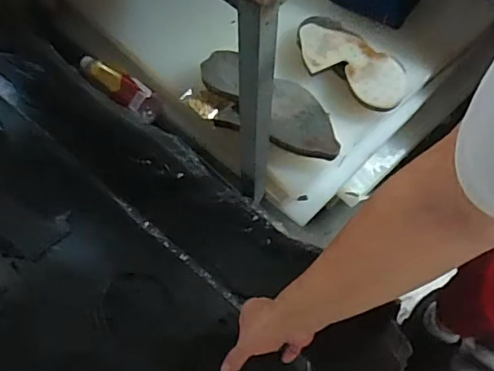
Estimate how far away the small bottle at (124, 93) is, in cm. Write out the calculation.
Edges: (80, 62), (158, 111)
True span ≈ 16.7 cm
Span in the image = √((158 - 80)² + (111 - 62)²) = 92 px
Focal length ≈ 520 px
Distance = focal length · true span / span in the image = 520 · 16.7 / 92 = 94.4 cm
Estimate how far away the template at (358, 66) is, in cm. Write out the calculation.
Edges: (297, 31), (405, 95)
True span ≈ 22.0 cm
Span in the image = √((405 - 297)² + (95 - 31)²) = 126 px
Distance = focal length · true span / span in the image = 520 · 22.0 / 126 = 90.8 cm
